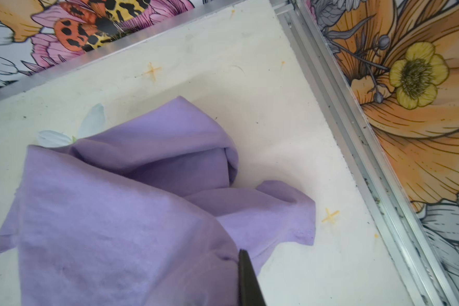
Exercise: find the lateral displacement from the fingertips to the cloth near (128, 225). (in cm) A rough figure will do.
8 centimeters left.

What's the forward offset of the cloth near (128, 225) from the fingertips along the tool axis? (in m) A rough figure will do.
0.04 meters.

